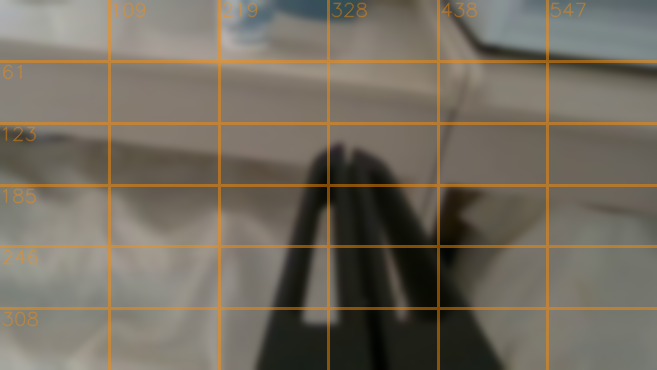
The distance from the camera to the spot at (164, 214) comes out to 762 millimetres.
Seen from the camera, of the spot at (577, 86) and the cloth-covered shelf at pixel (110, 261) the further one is the cloth-covered shelf at pixel (110, 261).
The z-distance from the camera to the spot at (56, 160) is 815 millimetres.
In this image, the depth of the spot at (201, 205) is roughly 765 millimetres.
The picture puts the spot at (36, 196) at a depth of 780 millimetres.
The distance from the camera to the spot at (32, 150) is 836 millimetres.
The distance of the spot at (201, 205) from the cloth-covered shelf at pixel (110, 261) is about 164 millimetres.
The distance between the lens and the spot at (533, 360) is 826 millimetres.
